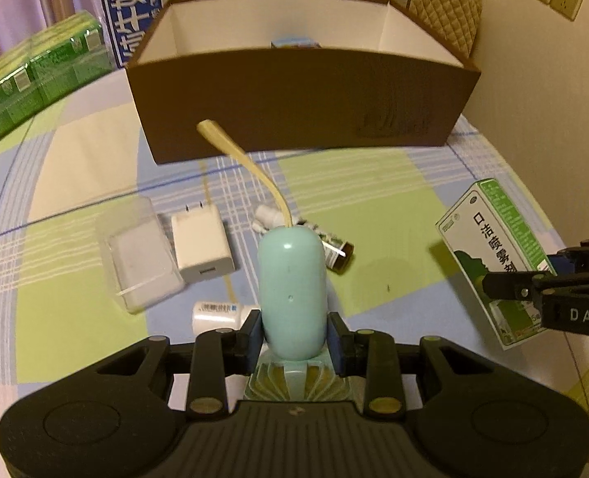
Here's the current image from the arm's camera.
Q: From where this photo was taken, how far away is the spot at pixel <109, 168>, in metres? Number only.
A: 0.287
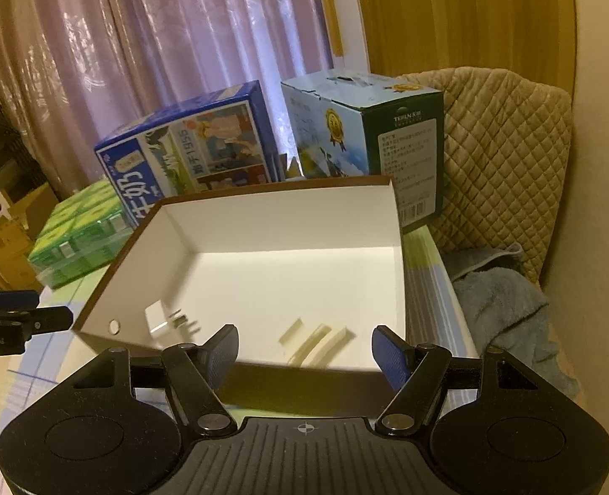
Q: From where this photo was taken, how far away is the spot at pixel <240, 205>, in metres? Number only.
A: 0.423
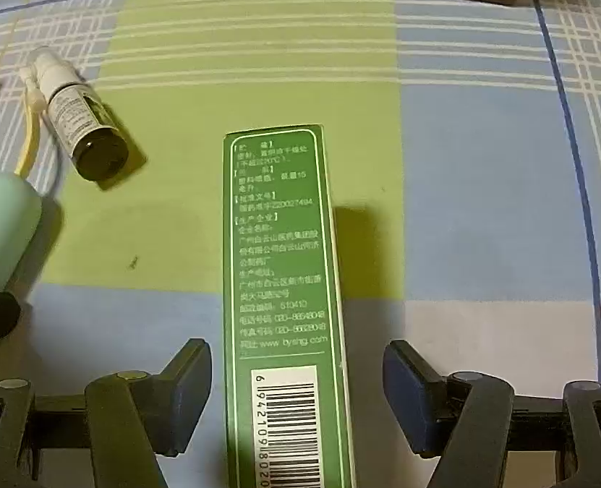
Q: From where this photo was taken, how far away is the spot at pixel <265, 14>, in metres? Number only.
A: 0.253
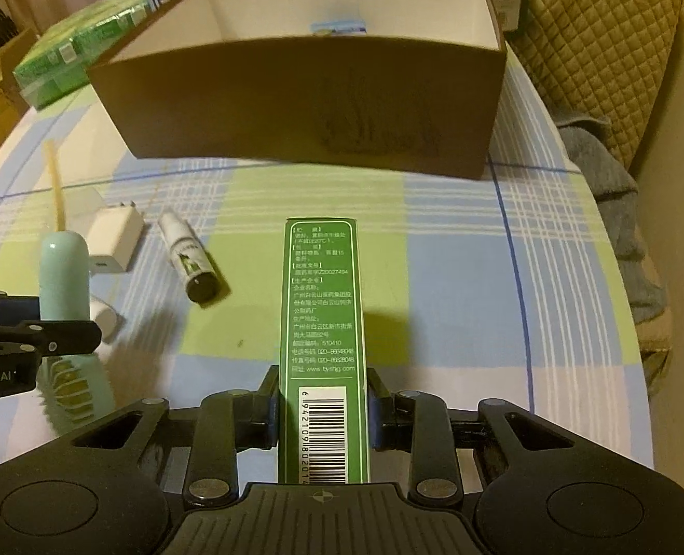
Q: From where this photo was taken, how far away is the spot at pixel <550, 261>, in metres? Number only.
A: 0.246
